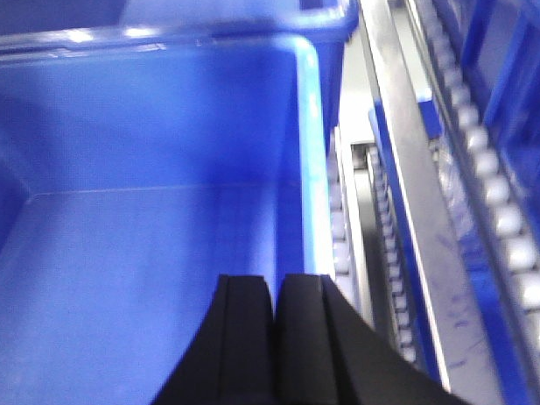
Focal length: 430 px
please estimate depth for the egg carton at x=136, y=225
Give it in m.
egg carton not visible

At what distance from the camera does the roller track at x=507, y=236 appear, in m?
0.404

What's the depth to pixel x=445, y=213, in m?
0.395

